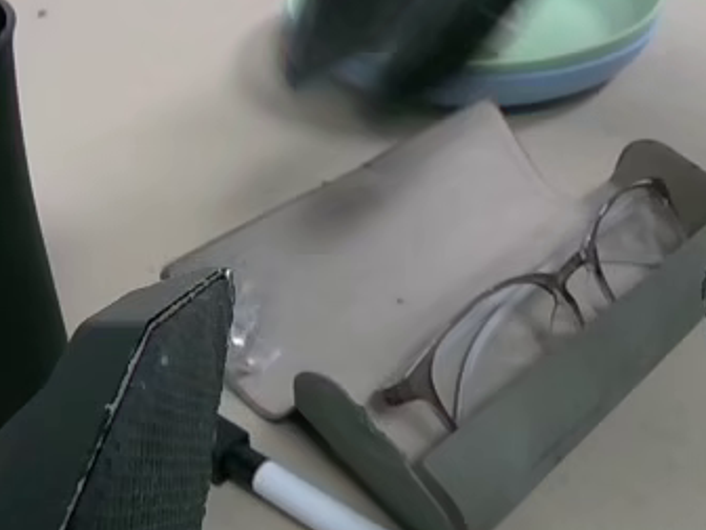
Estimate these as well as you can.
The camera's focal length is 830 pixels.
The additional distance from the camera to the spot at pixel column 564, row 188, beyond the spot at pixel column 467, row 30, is 9cm.
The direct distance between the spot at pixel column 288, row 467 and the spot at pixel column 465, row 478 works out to 5cm.
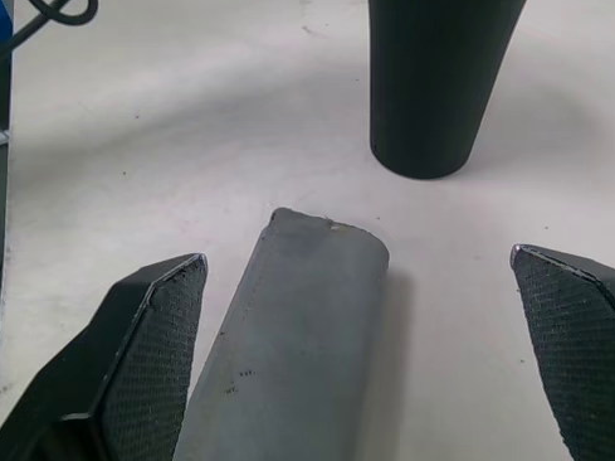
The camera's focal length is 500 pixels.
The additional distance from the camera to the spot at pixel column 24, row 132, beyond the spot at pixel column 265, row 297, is 12cm.
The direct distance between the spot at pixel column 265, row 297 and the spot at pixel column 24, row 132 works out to 21cm.
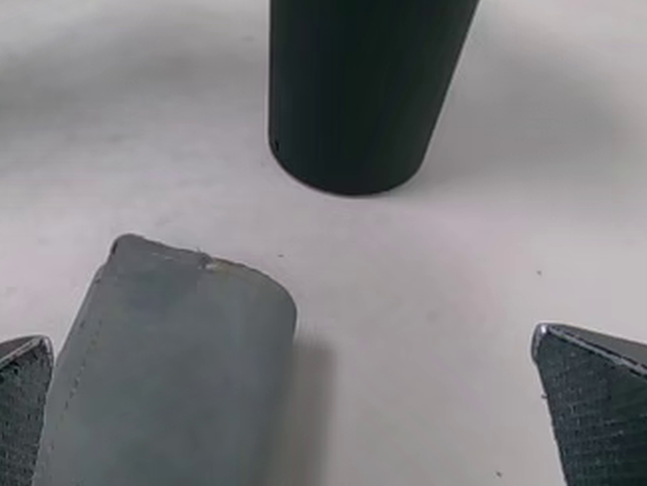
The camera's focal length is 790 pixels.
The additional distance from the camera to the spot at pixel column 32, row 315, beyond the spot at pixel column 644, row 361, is 12cm.
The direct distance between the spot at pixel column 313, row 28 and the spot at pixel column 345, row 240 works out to 6cm.
